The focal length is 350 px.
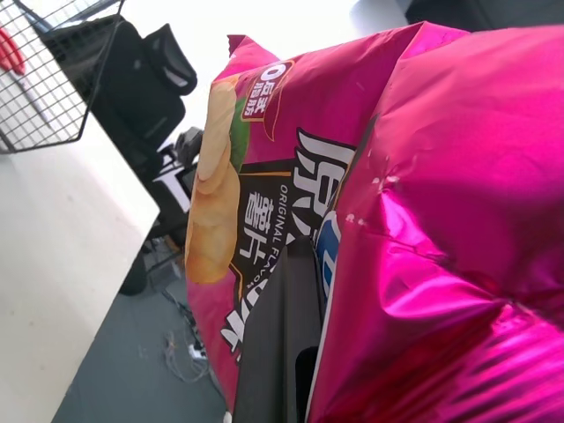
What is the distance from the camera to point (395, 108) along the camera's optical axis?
72 mm

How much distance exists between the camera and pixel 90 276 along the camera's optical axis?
40.6cm

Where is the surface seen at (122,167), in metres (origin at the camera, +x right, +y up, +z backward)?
(-0.332, 0.093, -0.718)

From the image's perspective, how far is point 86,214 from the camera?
0.48 metres

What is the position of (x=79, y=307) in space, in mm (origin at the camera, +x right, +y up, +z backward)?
(-210, -99, -357)

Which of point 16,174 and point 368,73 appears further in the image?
point 16,174

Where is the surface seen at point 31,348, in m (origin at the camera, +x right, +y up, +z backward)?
(-0.201, -0.110, -0.275)

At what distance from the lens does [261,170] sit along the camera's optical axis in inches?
4.71

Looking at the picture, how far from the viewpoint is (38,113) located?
49.6cm

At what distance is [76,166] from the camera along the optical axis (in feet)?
1.72

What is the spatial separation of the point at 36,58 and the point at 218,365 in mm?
704

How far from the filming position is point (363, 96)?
0.292 ft

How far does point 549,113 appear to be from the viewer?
2.12 inches

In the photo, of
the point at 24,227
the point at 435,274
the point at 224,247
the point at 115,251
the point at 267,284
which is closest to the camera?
the point at 435,274

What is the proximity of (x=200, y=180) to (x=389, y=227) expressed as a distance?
9.8 centimetres

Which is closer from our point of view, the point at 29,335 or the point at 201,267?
the point at 201,267

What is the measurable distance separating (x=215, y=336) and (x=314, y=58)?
10.7 cm

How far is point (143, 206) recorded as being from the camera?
2.337ft

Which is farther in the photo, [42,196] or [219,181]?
[42,196]

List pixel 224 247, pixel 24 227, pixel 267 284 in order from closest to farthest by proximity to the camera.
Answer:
pixel 267 284 < pixel 224 247 < pixel 24 227

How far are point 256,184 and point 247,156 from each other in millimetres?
11

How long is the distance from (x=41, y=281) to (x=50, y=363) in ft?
0.27
